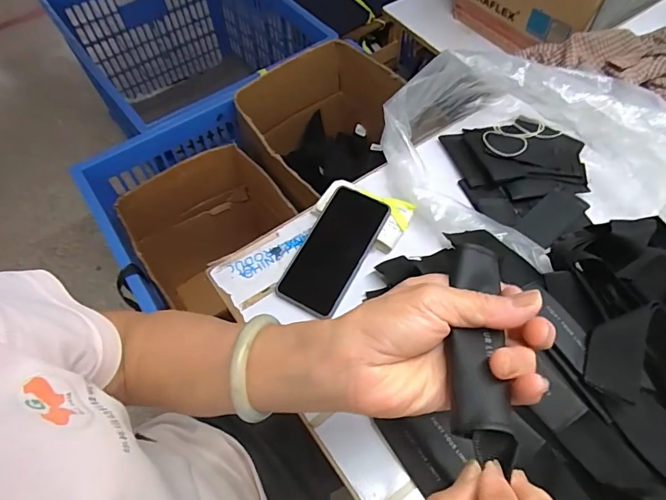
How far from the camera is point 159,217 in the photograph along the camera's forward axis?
42.90 inches

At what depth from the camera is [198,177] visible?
107.6cm

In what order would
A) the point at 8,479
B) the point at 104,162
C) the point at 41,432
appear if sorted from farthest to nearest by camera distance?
the point at 104,162
the point at 41,432
the point at 8,479

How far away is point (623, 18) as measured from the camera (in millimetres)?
786

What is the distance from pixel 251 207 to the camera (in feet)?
4.188

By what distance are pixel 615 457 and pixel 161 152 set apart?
105.6 cm

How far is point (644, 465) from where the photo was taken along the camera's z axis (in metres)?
0.345

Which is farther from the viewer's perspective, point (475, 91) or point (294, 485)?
point (475, 91)

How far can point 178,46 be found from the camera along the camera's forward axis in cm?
172.0

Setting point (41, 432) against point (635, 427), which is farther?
point (635, 427)

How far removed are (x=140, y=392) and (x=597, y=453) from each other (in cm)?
36.7

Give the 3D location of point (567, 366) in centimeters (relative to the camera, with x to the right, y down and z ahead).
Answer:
(20.8, 10.3, 38.3)

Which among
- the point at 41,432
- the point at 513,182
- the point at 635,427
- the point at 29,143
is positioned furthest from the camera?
the point at 29,143

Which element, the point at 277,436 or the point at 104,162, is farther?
the point at 104,162

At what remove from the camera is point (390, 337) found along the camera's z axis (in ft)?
0.740

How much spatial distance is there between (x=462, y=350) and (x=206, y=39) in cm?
186.6

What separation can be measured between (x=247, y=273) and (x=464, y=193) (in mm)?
316

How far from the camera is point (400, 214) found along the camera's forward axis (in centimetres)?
55.7

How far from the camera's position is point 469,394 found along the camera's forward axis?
21.4cm

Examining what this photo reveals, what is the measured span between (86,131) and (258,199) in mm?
901

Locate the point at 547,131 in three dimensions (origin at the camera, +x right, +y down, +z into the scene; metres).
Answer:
(0.317, -0.176, 0.639)

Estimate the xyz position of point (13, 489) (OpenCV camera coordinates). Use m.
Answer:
(-0.131, 0.098, 0.177)

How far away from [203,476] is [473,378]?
11.73 inches
